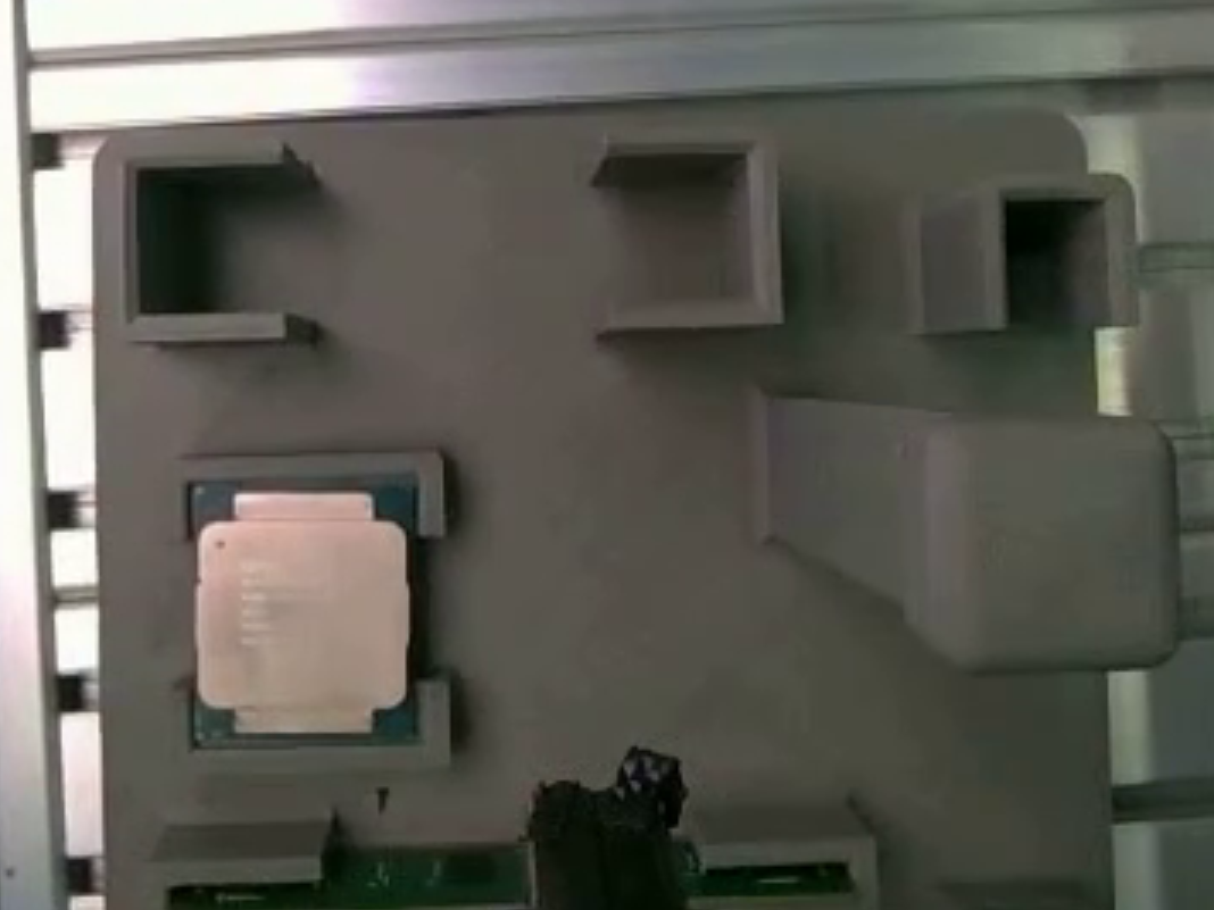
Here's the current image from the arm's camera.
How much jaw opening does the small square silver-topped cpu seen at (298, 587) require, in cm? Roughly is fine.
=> Roughly 4 cm
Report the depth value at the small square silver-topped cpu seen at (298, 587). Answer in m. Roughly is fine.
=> Roughly 0.28 m
